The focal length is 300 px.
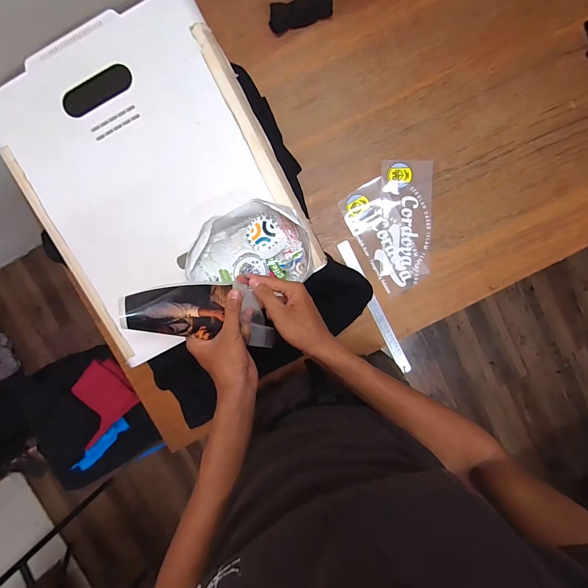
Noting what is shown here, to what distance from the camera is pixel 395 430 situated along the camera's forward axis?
378 millimetres

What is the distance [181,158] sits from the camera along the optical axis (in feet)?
1.703

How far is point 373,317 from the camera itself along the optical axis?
2.282ft

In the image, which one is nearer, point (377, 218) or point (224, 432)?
point (224, 432)

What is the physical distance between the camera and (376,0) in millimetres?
632

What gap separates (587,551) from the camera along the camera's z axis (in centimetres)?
22.7

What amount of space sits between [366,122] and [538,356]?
1512 millimetres

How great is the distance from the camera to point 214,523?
0.347m

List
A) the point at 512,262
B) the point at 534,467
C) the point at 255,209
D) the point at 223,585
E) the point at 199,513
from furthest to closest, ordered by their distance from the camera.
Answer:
the point at 534,467 → the point at 512,262 → the point at 255,209 → the point at 199,513 → the point at 223,585

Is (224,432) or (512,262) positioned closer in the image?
(224,432)

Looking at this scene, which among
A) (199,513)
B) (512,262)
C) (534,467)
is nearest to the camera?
(199,513)

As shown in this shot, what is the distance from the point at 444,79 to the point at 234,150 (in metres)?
0.492

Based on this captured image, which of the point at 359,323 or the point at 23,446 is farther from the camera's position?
the point at 23,446

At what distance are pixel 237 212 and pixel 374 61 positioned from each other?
1.584 ft

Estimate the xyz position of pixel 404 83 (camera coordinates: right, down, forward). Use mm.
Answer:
(237, -449, 651)

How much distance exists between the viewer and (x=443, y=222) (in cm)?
67.2

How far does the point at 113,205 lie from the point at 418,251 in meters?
0.608

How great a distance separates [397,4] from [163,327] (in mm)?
787

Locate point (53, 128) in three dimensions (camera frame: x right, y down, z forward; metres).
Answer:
(-0.395, -0.272, 0.509)

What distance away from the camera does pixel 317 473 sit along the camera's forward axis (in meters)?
0.300

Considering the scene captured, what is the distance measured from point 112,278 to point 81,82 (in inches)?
12.54

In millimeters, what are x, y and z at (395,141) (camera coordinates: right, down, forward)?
(220, -330, 661)

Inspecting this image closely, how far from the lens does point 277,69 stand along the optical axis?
65.4 cm
